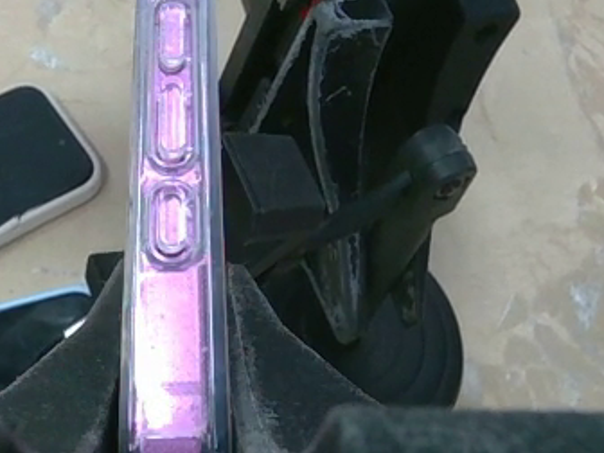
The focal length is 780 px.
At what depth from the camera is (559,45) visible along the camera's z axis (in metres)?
0.467

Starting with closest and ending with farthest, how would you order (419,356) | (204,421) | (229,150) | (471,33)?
(204,421)
(229,150)
(471,33)
(419,356)

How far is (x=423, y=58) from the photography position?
24.9 centimetres

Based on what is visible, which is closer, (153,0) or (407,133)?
(153,0)

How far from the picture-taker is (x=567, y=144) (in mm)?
431

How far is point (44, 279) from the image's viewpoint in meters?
0.342

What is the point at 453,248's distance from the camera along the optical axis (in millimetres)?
388

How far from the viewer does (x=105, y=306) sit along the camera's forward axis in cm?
11.0

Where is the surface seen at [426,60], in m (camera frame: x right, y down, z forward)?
(0.038, -0.052, 0.249)

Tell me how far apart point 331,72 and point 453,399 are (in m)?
0.170

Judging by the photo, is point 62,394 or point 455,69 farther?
point 455,69

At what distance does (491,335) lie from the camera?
14.52 inches

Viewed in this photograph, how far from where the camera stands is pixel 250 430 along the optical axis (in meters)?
0.073

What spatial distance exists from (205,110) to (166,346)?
0.031 metres

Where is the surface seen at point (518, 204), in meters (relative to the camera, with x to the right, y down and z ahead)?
(0.106, -0.012, 0.407)

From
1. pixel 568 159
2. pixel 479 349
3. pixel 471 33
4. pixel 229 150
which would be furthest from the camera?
pixel 568 159

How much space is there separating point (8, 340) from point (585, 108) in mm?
324

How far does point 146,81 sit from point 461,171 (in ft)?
0.481

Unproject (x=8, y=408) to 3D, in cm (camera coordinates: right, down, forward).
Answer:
(-3.1, 1.9, 7.9)

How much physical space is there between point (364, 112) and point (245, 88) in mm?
45

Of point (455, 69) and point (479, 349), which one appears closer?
point (455, 69)

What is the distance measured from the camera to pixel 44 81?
1.300 feet

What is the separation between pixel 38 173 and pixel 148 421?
0.299 m
